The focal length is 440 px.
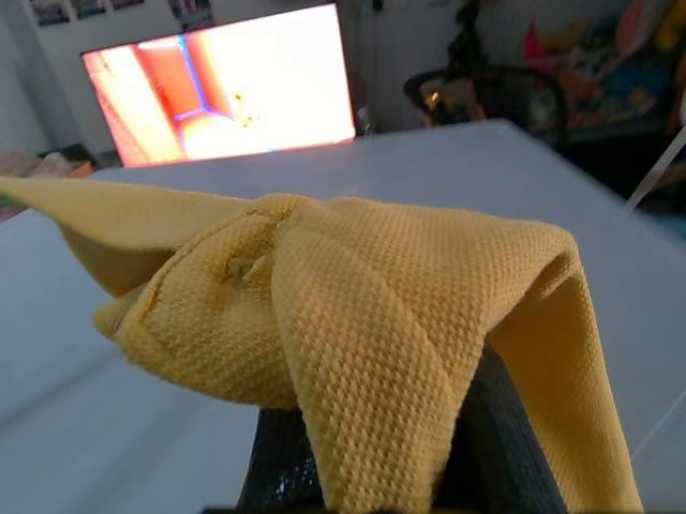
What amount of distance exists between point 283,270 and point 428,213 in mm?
29

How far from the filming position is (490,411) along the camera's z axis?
0.06m

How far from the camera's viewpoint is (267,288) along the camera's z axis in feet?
0.22

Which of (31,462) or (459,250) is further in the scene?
(31,462)

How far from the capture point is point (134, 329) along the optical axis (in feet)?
0.20

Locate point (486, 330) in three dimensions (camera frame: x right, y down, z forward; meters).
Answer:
(0.020, 0.011, 0.061)

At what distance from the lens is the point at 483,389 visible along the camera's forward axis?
2.47 inches

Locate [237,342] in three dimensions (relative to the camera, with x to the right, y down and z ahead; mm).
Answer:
(-15, 13, 60)

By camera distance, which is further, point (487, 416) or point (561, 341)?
point (561, 341)

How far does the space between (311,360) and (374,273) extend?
1.5cm

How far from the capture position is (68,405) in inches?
13.01

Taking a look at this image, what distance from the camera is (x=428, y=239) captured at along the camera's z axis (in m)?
0.07

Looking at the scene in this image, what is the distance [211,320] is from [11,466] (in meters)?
0.33

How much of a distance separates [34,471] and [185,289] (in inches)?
12.32

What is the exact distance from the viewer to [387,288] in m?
0.06

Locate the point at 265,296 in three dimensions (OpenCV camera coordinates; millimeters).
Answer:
(-12, 7, 66)

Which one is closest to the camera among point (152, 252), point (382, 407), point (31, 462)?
point (382, 407)

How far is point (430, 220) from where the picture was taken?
0.07 meters

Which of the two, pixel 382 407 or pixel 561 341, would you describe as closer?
pixel 382 407

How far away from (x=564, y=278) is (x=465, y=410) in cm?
3.5

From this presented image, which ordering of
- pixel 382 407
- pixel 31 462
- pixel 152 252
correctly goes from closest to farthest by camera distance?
pixel 382 407, pixel 152 252, pixel 31 462

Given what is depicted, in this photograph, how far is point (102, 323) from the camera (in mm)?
76
